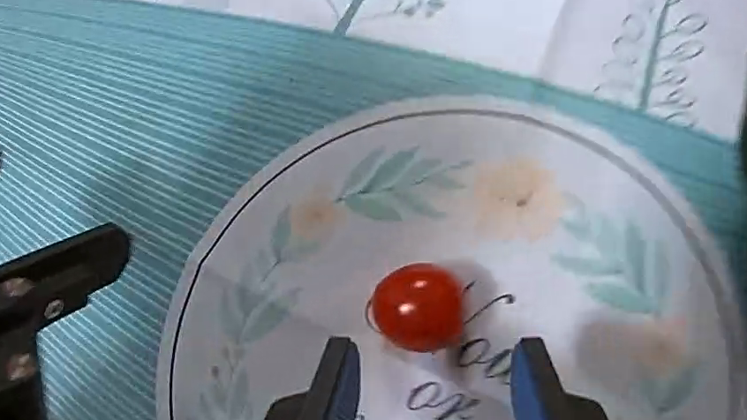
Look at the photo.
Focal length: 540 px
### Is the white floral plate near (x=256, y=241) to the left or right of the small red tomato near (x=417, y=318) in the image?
left

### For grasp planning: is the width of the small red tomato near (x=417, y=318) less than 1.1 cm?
No.

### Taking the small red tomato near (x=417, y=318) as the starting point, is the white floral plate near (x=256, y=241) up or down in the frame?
up

